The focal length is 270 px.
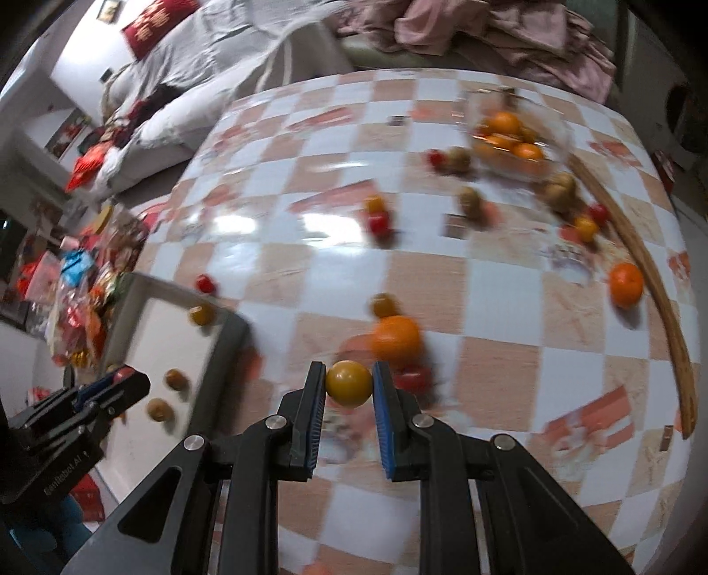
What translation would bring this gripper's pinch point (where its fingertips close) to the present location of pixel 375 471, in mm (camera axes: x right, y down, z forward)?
(19, 85, 38)

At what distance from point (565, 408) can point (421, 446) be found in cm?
16.2

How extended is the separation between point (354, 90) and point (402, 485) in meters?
0.493

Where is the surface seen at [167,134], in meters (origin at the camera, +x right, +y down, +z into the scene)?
(-0.966, -0.900, 1.014)

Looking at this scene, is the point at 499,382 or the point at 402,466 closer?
the point at 402,466

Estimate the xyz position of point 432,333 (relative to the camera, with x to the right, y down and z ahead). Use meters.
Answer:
(0.062, 0.023, 0.191)

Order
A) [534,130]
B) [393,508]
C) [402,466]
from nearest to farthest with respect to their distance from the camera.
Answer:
[402,466]
[393,508]
[534,130]

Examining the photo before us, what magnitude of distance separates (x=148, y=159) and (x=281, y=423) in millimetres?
1951

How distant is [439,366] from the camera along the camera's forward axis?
0.182m

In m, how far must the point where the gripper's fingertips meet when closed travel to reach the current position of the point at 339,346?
0.078

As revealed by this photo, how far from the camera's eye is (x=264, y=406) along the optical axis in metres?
0.206

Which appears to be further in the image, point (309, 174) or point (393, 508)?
point (309, 174)

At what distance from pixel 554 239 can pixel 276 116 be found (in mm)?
429

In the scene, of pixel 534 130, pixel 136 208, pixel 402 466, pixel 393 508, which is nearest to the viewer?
pixel 402 466

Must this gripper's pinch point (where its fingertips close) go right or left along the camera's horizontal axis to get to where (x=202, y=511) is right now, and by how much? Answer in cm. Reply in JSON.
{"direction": "left", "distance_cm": 3.5}

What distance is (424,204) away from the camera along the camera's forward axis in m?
0.230

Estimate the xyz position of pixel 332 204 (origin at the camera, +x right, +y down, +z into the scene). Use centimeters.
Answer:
(-1.5, -9.7, 25.8)

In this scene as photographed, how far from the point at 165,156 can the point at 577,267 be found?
6.165 ft

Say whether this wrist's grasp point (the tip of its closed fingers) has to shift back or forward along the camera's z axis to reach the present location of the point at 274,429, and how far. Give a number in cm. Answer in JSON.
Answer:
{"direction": "back", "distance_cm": 5.9}

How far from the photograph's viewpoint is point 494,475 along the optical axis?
0.166ft

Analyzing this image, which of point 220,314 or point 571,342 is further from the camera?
point 220,314

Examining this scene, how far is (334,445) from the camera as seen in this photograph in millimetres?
182

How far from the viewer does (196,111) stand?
2.945 ft

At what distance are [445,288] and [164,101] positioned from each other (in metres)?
2.057

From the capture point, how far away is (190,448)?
0.185ft

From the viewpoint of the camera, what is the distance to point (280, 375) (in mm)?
212

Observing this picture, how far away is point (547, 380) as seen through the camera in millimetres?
153
